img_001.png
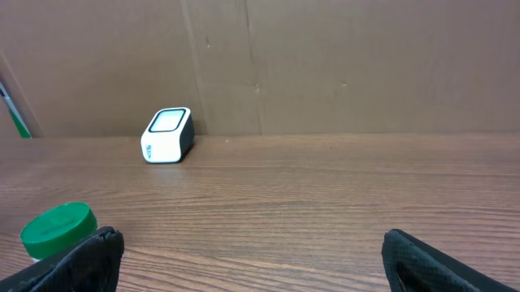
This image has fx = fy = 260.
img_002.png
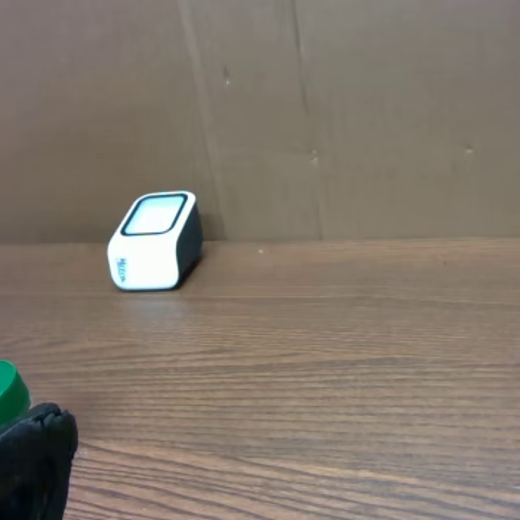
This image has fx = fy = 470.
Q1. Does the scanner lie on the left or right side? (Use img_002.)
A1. left

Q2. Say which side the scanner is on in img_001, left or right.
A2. left

